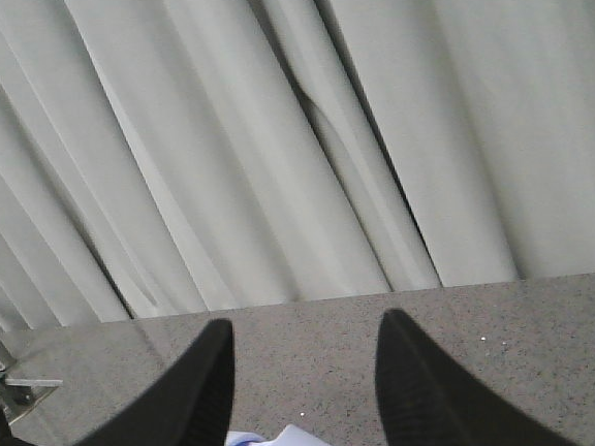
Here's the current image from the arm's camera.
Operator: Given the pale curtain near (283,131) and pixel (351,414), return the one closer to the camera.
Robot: pixel (351,414)
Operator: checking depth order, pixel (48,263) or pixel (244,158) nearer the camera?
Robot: pixel (244,158)
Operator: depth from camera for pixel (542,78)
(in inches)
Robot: 20.0
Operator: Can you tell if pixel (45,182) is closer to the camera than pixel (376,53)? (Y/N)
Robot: N
